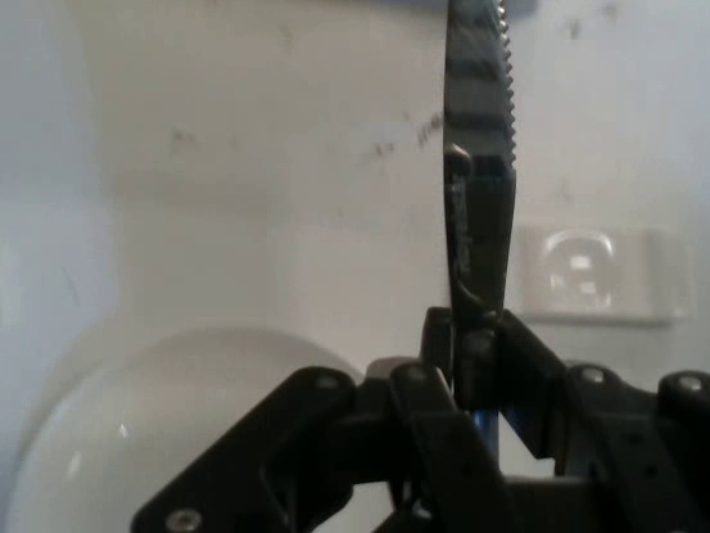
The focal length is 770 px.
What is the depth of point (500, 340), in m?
0.169
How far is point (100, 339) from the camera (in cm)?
36.0
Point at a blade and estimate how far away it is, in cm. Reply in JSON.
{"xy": [478, 121], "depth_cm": 16.6}
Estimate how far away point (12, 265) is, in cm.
36.2
